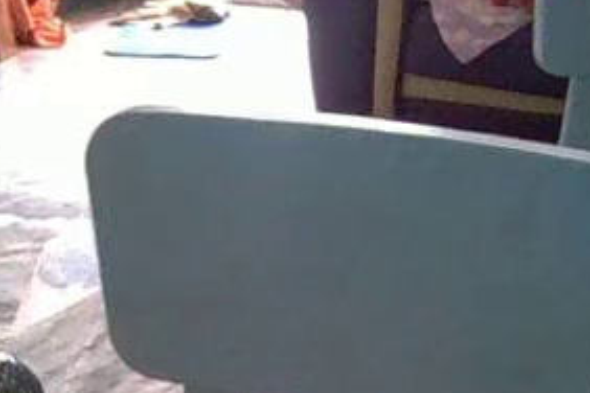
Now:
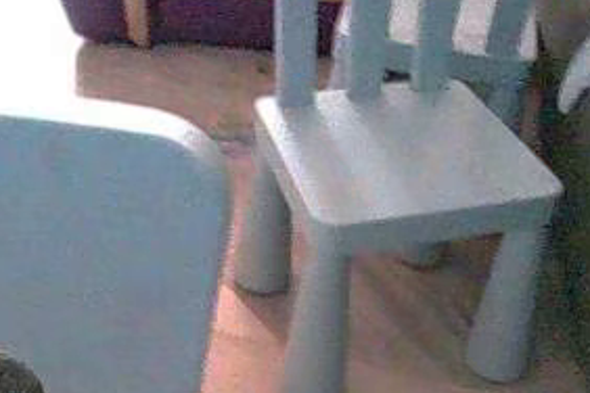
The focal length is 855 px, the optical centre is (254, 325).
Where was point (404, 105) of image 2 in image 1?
out of view
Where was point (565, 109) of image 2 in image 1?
out of view
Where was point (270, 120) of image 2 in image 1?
hidden
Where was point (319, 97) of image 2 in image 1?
out of view
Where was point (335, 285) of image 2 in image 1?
out of view
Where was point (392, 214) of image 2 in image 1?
out of view
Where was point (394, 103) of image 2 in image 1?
out of view
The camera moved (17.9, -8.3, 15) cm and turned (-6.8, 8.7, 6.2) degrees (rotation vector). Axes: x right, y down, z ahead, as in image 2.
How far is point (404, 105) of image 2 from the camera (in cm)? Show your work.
In image 1: out of view, so can't triangulate
Depth ≈ 109.0 cm
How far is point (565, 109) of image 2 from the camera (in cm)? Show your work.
In image 1: out of view, so can't triangulate
Depth ≈ 104.1 cm
